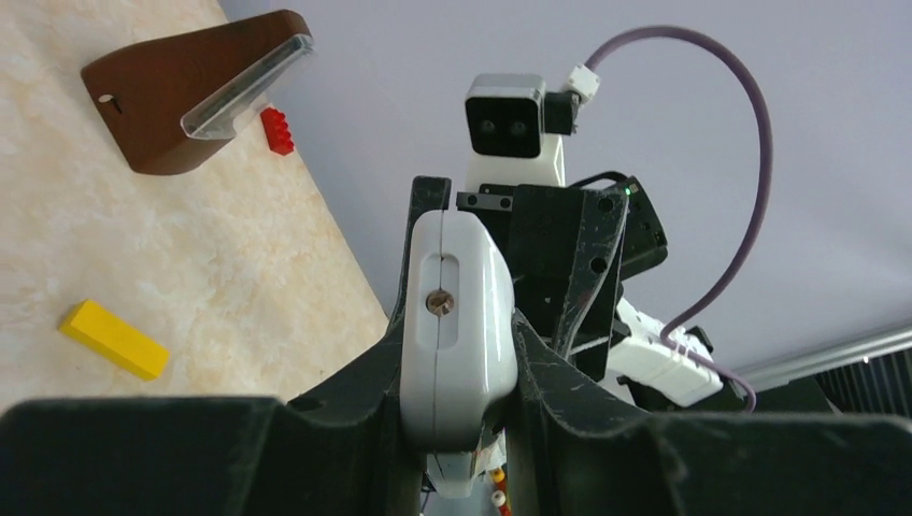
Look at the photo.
Q: How long would the yellow block be if I held it up to a ruler?
(a) 38 mm
(b) 76 mm
(c) 152 mm
A: b
